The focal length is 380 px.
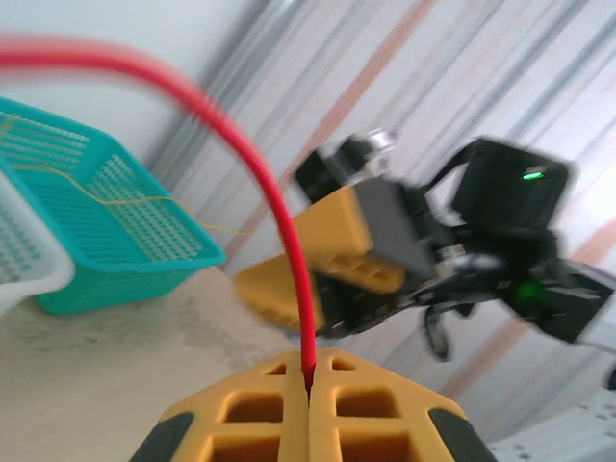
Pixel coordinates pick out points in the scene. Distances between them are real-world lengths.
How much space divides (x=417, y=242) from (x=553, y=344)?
63.5 centimetres

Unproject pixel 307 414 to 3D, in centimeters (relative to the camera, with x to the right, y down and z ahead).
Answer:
(0.1, 3.1, 6.3)

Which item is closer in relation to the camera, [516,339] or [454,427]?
[454,427]

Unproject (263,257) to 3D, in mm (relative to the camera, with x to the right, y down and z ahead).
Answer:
(-90, 64, 832)

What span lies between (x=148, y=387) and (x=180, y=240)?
0.245m

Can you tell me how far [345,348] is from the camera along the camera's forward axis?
77.1 centimetres

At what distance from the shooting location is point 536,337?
0.664 meters

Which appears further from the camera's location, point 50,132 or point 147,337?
point 50,132

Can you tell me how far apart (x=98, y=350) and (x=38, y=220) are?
0.524 feet

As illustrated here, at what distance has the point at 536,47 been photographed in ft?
2.208

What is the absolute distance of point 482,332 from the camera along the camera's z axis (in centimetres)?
69.1

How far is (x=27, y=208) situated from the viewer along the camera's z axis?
363 mm

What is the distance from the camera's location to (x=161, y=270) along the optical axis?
1.430 ft

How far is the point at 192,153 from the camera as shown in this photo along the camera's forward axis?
2.904 ft

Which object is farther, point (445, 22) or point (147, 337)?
point (445, 22)

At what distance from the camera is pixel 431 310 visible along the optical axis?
0.823 ft

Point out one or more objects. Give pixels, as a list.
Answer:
- red cable [279, 212]

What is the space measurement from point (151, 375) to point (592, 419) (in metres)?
0.489
